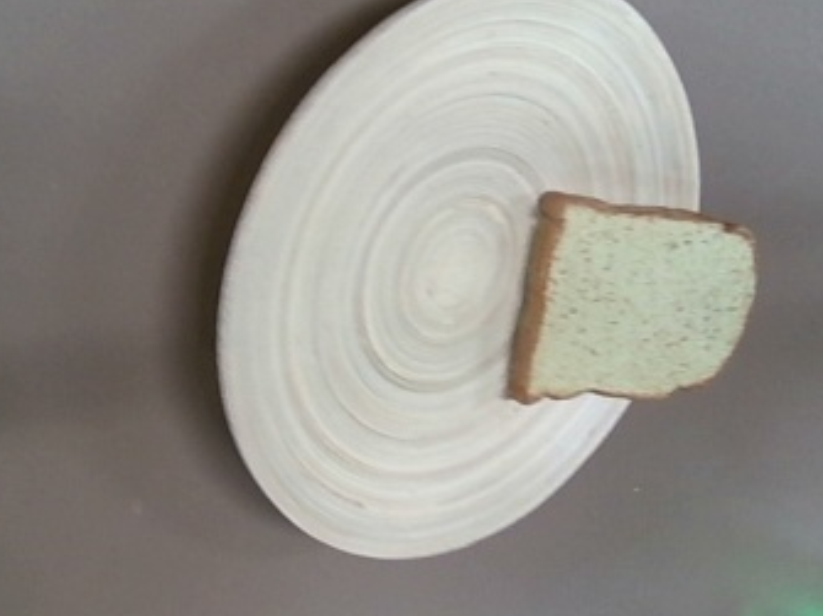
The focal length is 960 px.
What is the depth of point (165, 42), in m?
0.37
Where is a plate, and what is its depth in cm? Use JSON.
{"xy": [502, 92], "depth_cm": 45.4}
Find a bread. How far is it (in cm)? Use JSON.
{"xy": [639, 290], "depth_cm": 52.2}
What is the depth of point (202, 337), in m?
0.43
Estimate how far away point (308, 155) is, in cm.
39.2
